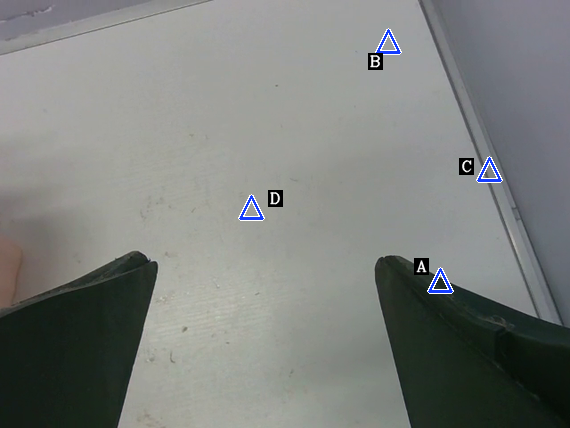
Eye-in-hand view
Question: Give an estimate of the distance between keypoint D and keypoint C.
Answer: About 235 mm

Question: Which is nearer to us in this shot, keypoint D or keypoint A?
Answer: Keypoint A

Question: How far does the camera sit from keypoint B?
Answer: About 420 mm

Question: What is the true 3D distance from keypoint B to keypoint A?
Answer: About 375 mm

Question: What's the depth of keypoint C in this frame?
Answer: About 381 mm

